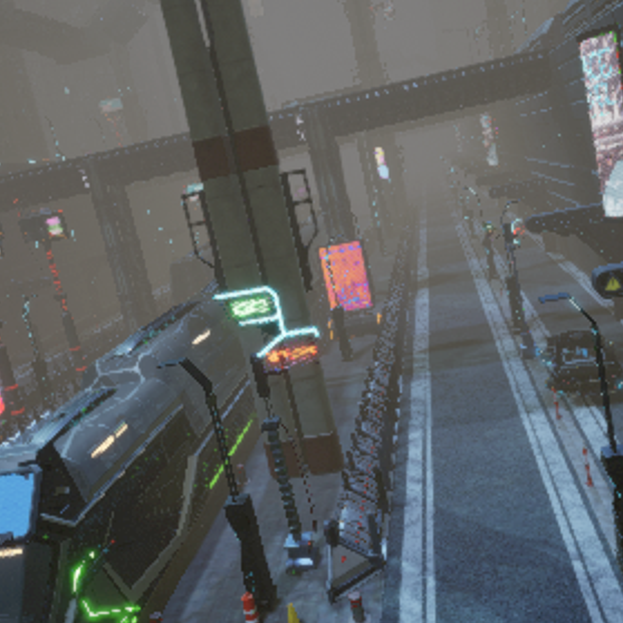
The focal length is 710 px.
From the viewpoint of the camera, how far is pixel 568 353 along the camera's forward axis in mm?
24034

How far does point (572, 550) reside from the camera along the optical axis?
49.8ft

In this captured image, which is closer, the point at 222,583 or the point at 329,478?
the point at 222,583

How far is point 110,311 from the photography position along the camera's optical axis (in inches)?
2500

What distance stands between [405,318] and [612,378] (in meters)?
15.3

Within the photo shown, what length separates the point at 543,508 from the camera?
17.0 meters

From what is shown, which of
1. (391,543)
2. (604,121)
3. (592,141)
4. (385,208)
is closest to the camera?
(391,543)

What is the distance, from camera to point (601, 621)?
12980 mm

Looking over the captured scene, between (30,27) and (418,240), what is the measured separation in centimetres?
4068

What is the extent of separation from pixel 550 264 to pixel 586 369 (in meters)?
21.8

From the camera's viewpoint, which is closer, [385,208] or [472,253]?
[472,253]

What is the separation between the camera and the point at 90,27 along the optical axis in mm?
74289

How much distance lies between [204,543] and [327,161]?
26.0m

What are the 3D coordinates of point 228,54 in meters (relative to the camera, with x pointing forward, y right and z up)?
(18.92, -2.21, 6.94)

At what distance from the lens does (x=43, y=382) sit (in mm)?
34744

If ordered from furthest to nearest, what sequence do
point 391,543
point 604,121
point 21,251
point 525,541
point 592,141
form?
point 21,251 > point 592,141 > point 604,121 > point 391,543 > point 525,541

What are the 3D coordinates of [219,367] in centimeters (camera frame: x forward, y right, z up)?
(2670, -339, -202)

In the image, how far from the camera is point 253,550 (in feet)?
49.6

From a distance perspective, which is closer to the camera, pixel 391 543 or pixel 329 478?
pixel 391 543

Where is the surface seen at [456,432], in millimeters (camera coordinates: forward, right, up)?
(22285, 4505, -3679)

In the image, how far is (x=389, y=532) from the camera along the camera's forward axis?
1743 cm

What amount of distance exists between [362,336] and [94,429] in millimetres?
18439

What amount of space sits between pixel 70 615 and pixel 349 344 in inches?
797
